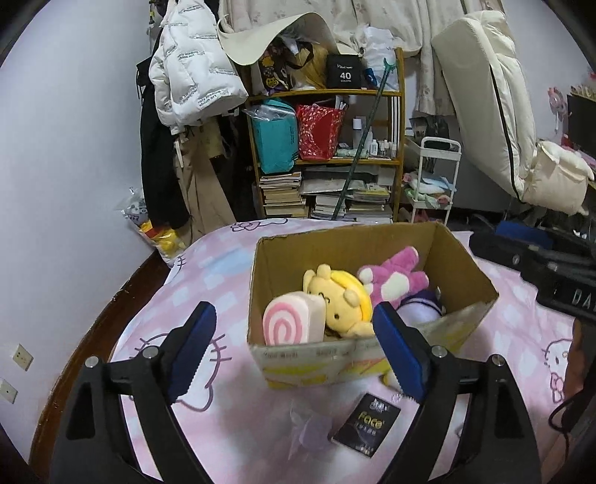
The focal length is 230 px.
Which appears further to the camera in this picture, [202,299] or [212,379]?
[202,299]

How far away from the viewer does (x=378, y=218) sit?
1110 millimetres

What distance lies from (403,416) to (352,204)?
103.5 cm

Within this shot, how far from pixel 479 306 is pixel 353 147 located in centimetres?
100.4

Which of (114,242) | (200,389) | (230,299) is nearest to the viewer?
(200,389)

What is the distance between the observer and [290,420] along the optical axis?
18.6cm

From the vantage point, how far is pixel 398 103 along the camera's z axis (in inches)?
31.51

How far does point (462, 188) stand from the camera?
3.787ft

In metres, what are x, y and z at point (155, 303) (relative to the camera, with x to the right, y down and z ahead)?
(-0.260, 0.115, 0.362)

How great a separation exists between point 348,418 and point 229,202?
3.476 feet

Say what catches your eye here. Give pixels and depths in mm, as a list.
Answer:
- pink-and-cream bear (395, 276): 269 mm
- yellow plush (343, 298): 236 mm
- open cardboard box (358, 357): 173 mm
- pink-and-white swirl cushion (291, 320): 210 mm

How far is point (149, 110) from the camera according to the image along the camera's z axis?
0.695 meters

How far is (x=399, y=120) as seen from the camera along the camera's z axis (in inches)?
32.36

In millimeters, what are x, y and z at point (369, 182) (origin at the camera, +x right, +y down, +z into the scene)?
(375, -302, 1084)

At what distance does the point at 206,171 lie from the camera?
3.120 feet

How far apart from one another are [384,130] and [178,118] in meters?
0.988

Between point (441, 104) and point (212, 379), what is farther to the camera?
point (441, 104)

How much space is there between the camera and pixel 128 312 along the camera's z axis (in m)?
0.898
